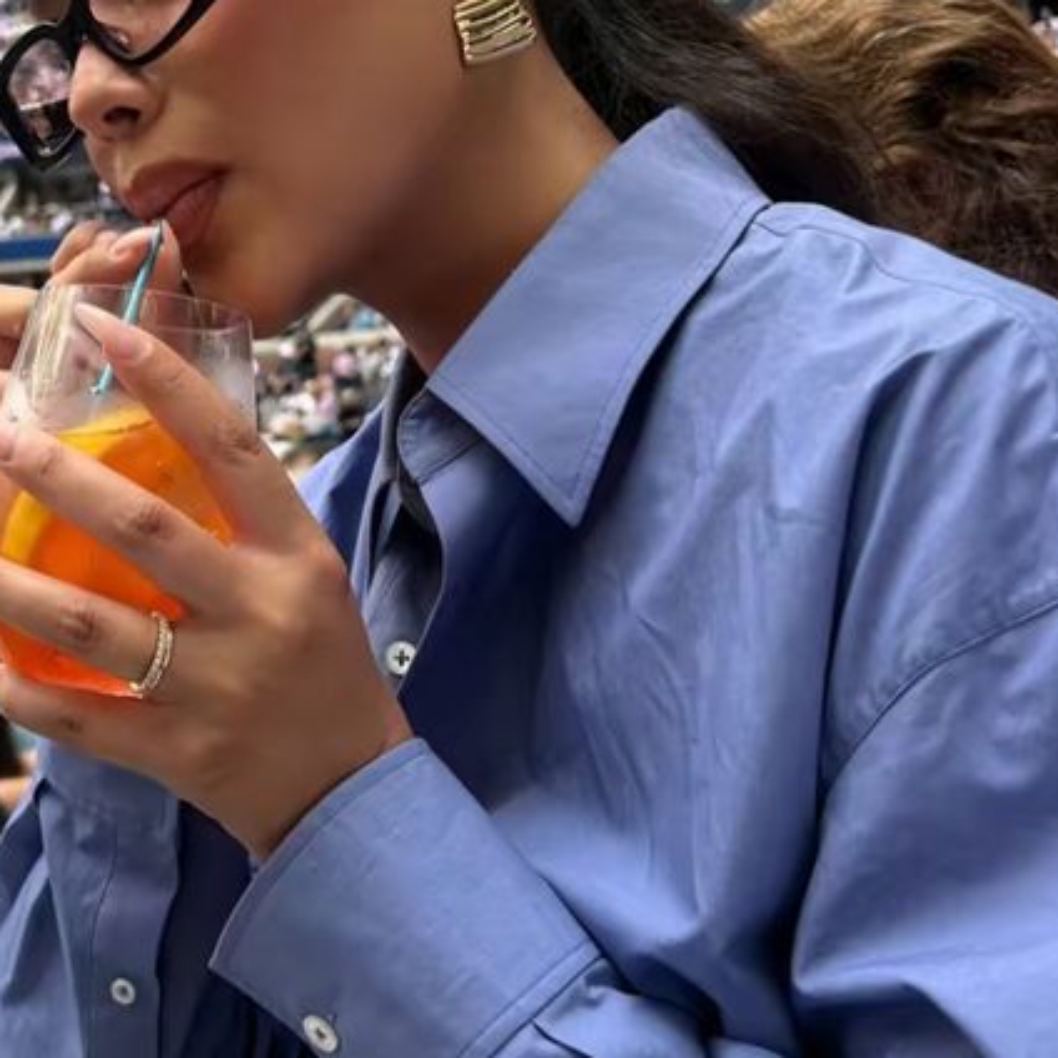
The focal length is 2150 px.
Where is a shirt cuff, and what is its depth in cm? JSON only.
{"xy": [400, 941], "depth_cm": 53.9}
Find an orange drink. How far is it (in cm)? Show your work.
Location: (116, 445)
Endpoints: (36, 679), (150, 295)
Span in the image = sqrt((150 - 36)^2 + (679 - 295)^2) = 401 px
Real span ≈ 11.1 cm
Distance from the camera = focal length * real span / span in the image = 2150 * 11.1 / 401 = 59.5 cm
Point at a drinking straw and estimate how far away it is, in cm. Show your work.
Location: (133, 303)
Endpoints: (98, 395), (163, 223)
Span in the image = sqrt((163 - 98)^2 + (395 - 223)^2) = 184 px
Real span ≈ 5.1 cm
Distance from the camera = focal length * real span / span in the image = 2150 * 5.1 / 184 = 59.6 cm
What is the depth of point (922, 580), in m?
0.52
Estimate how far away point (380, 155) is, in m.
0.67
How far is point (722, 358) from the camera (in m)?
0.60
